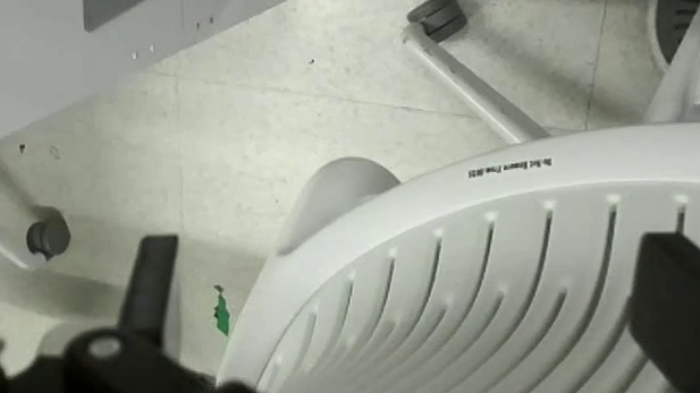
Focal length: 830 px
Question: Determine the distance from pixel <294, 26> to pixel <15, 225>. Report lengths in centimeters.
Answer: 74.1

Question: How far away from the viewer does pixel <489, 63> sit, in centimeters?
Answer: 112.9

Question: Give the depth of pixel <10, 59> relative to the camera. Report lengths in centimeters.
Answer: 61.8

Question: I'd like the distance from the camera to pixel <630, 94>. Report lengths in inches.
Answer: 42.9

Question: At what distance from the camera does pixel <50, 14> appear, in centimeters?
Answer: 65.0

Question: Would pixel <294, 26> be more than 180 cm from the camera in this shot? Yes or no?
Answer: no

